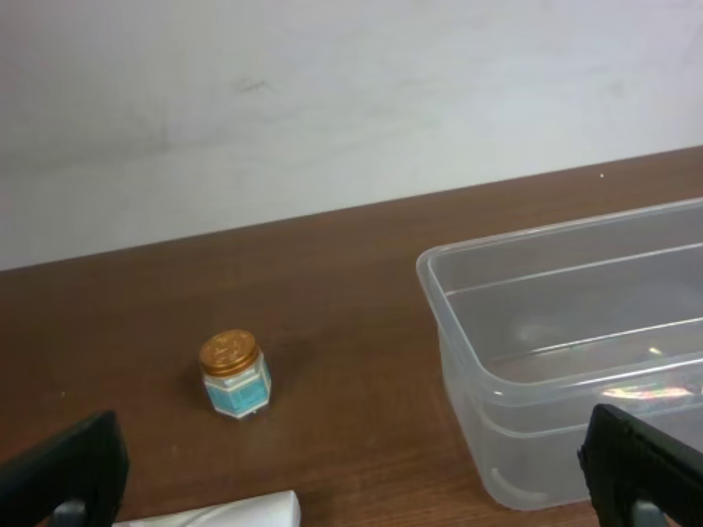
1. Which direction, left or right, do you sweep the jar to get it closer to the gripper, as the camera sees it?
Right.
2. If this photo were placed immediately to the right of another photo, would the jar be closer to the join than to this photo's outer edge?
Yes.
